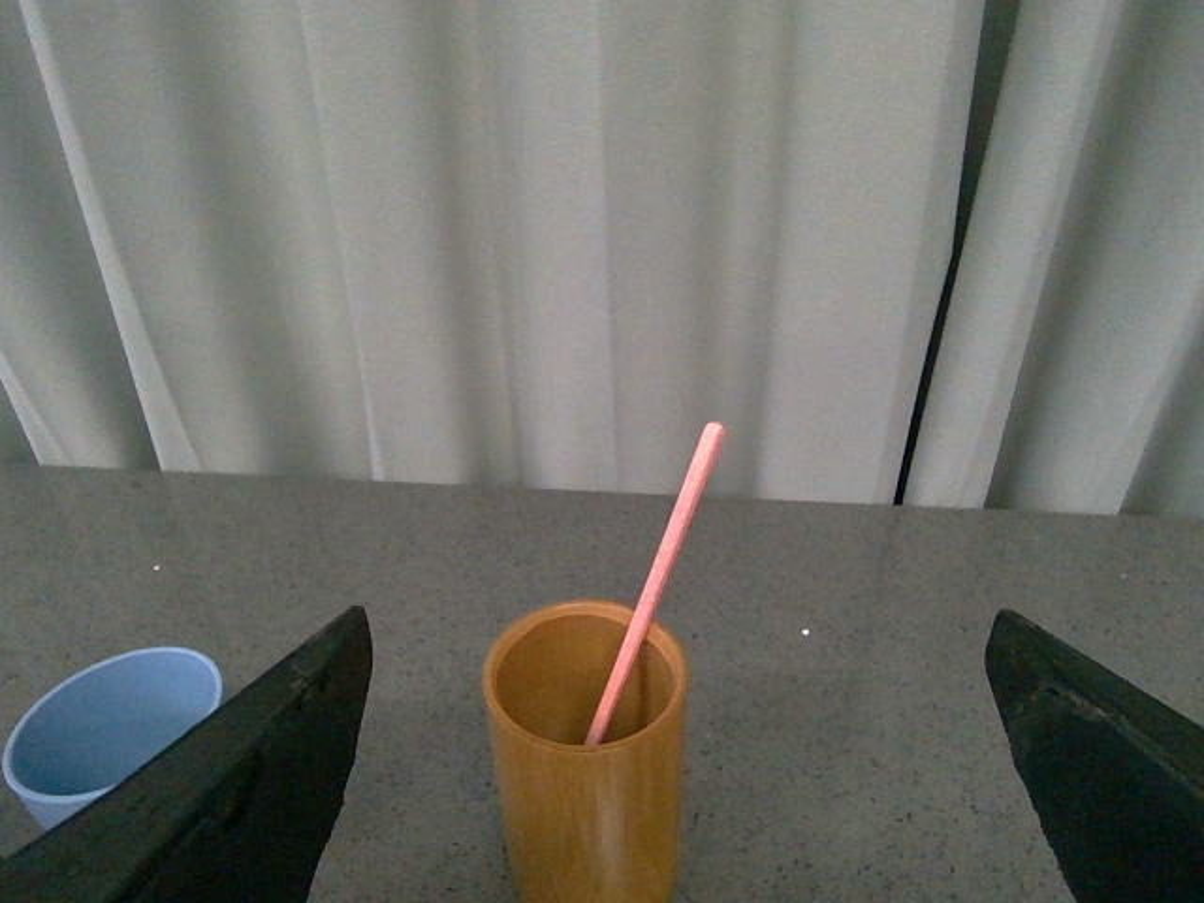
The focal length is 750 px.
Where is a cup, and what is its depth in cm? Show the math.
Position in the image: (591, 813)
Edge pixels: (493, 751), (683, 751)
Size in pixels = 683 - 493 = 190 px
Physical size ≈ 7.3 cm
Depth = focal length · physical size / size in pixels = 750 · 7.3 / 190 = 28.8 cm
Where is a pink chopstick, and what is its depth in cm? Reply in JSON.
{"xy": [712, 437], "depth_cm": 27.7}
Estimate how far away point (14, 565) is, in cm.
57.3
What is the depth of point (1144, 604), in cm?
51.7
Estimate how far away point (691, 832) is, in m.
0.373
